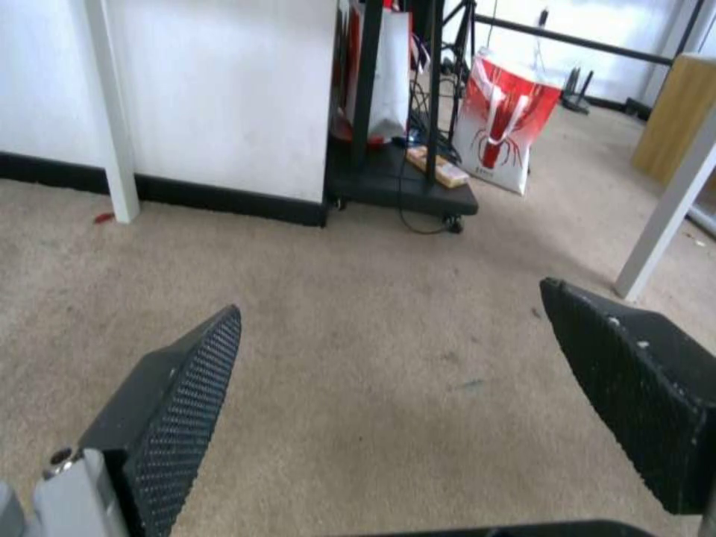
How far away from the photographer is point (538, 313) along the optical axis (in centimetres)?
80.1

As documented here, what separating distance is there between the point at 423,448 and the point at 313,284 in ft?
1.085

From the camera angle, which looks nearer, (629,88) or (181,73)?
(181,73)

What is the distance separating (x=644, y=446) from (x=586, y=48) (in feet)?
10.078

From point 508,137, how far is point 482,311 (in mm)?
619

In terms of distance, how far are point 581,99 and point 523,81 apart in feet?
6.522

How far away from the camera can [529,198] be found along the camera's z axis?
126.3 centimetres

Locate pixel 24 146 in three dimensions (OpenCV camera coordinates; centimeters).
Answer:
(-73.4, -21.8, 77.7)

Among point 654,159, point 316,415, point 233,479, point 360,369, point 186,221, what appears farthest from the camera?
point 654,159

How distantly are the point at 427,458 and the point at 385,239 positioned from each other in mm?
467

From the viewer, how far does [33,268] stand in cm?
63.2

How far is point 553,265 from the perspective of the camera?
0.960m

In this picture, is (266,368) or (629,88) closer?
(266,368)

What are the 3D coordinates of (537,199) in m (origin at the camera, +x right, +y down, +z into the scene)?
(0.626, -0.209, 1.265)

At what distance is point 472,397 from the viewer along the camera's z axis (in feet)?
1.981

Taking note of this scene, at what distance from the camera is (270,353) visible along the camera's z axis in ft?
1.952

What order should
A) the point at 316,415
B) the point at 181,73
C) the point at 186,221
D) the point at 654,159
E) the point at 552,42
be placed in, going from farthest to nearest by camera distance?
1. the point at 552,42
2. the point at 654,159
3. the point at 186,221
4. the point at 181,73
5. the point at 316,415

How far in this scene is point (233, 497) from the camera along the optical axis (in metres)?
0.434

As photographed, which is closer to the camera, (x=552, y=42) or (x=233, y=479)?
(x=233, y=479)

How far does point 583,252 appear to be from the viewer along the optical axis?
41.21 inches

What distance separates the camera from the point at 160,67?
71.8 cm

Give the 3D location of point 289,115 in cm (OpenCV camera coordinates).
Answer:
(-14.9, -26.1, 77.0)
